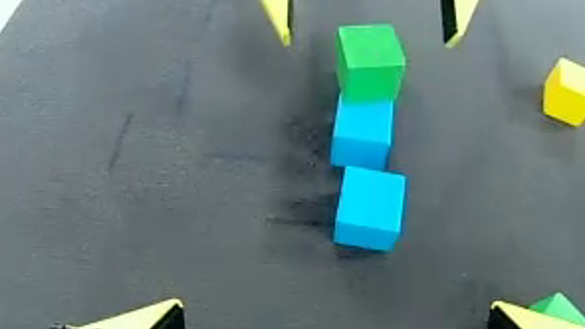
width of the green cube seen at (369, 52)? My estimate is 1.3 in.
